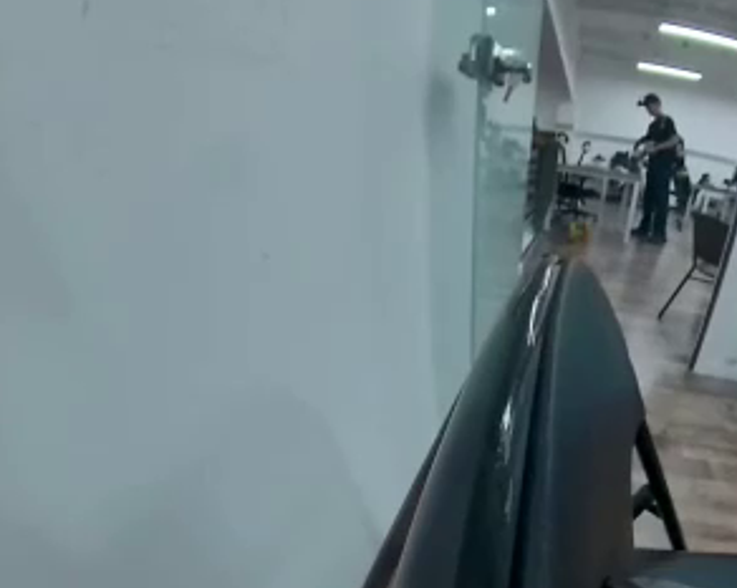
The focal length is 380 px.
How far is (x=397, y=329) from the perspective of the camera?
0.765 meters

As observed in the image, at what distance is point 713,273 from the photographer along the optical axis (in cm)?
141.9

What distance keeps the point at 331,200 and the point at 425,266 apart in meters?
0.362

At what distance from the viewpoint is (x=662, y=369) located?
1331 mm

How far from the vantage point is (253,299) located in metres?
0.440

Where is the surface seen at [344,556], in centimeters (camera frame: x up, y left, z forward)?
(-44.9, 7.3, 59.2)

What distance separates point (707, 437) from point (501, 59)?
131.5 centimetres

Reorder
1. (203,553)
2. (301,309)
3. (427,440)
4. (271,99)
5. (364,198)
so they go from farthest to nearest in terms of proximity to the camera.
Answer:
(427,440), (364,198), (301,309), (271,99), (203,553)

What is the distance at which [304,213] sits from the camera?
504 mm

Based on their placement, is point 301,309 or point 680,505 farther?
point 680,505

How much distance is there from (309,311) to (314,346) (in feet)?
0.161

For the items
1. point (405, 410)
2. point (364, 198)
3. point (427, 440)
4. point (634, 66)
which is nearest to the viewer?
point (364, 198)

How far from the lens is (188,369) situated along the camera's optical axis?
1.195 feet

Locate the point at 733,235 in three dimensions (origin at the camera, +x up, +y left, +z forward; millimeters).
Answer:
(335, -1354, 1076)

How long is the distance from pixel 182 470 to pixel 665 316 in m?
2.410

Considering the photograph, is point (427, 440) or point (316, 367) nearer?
point (316, 367)

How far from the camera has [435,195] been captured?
873 mm

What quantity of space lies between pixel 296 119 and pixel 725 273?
1.602 meters

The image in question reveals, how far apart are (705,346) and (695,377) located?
149 millimetres

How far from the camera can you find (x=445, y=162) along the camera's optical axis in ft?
2.919

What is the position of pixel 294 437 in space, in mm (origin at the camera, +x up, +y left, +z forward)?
(-182, 105, 499)

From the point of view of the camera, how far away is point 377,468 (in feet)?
2.337

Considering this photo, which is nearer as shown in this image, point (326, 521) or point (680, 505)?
point (326, 521)
